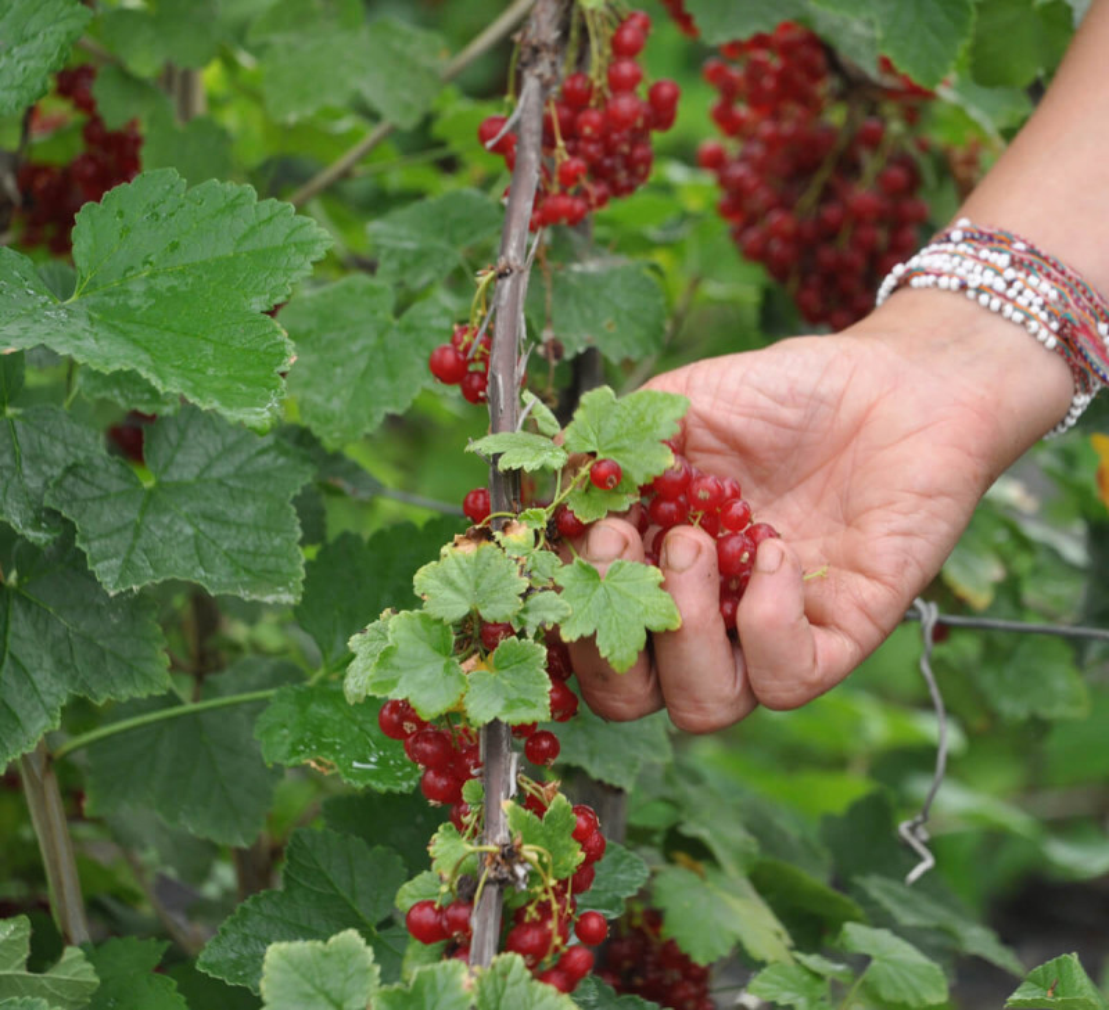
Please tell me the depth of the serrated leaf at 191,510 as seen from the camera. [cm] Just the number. 44.7
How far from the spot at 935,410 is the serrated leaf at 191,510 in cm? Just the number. 20.7
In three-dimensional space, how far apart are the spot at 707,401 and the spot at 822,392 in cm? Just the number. 3.4
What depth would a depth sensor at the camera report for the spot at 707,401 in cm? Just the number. 48.8
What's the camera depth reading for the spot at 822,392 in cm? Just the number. 49.4
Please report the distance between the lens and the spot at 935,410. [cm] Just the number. 49.0
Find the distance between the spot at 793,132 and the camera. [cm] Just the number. 65.1
